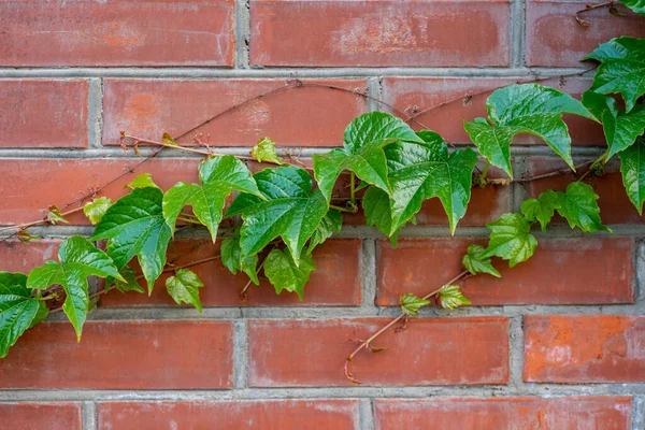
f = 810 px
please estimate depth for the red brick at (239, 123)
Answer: In this image, the depth of the red brick at (239, 123) is roughly 75 cm.
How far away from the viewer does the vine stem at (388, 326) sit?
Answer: The distance between the lens and the vine stem at (388, 326) is 76 cm.
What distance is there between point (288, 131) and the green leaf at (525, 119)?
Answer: The straight-line distance between point (288, 131) and the green leaf at (525, 119) is 21 cm.
